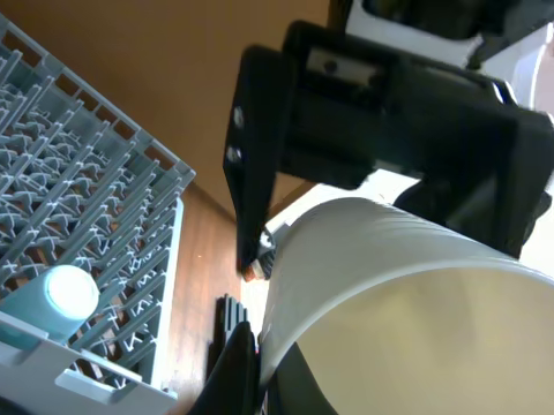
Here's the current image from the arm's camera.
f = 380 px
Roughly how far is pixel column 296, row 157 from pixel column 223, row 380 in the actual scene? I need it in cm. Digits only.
13.4
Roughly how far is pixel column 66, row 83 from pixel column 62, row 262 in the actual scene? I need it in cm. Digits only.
35.7
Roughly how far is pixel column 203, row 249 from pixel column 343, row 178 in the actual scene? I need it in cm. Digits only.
64.2
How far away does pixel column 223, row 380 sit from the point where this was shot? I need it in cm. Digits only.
6.4
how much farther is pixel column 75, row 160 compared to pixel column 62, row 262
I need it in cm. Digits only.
13.1
